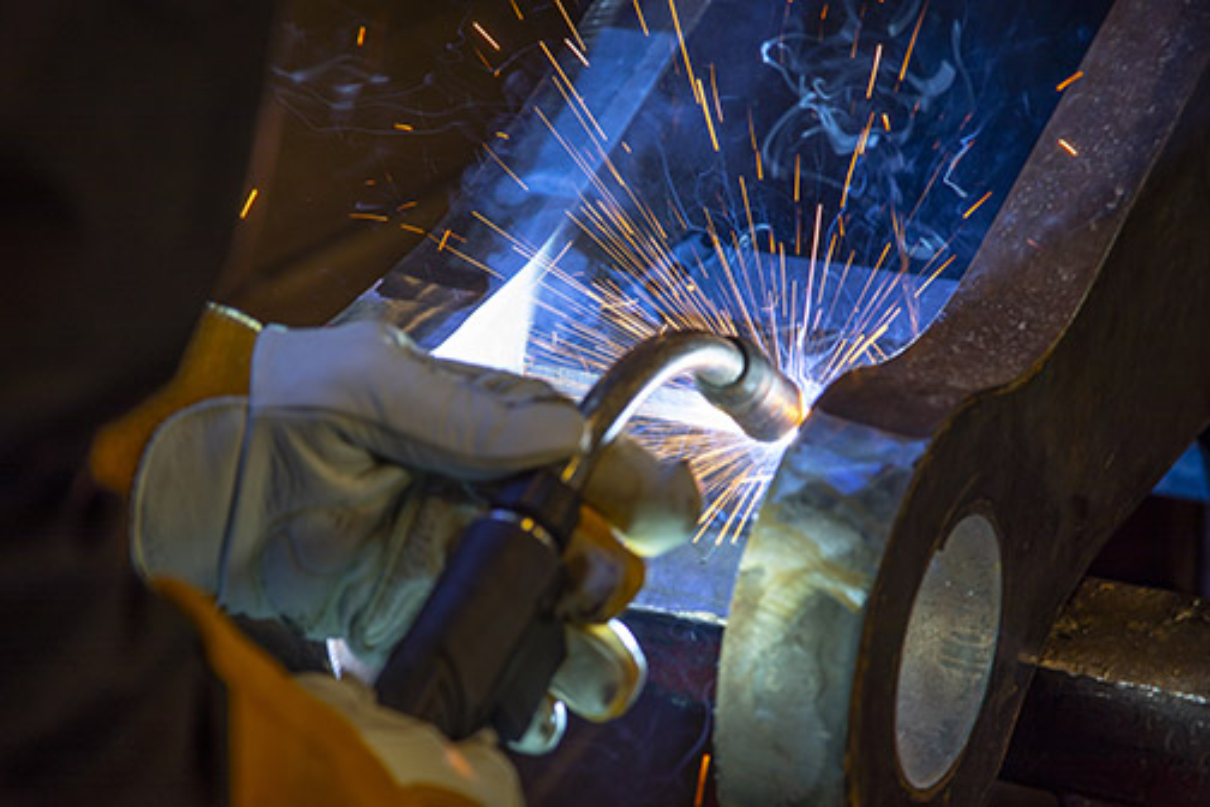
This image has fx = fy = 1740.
the white welding glove at (363, 481) width = 11.7 cm
the welding gun nozzle depth (from camera) = 70.1 cm
the welding gun nozzle width, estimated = 2.7 cm
